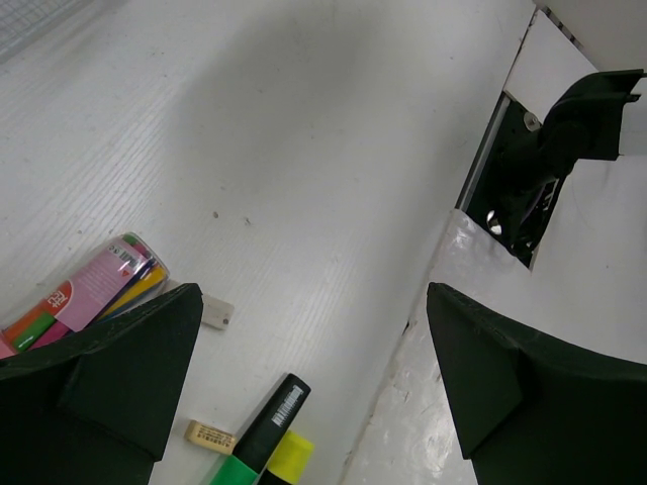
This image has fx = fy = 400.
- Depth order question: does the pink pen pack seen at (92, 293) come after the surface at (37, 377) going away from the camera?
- Yep.
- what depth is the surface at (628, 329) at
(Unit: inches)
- Maybe 21.2 inches.
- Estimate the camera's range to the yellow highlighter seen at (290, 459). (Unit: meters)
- Approximately 0.302 meters.
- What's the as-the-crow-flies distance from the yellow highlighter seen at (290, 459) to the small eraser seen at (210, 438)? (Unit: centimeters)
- That's roughly 6.7 centimeters.
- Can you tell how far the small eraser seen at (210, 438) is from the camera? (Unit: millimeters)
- Its depth is about 275 millimeters.
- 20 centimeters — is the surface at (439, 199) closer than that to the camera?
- Nope.
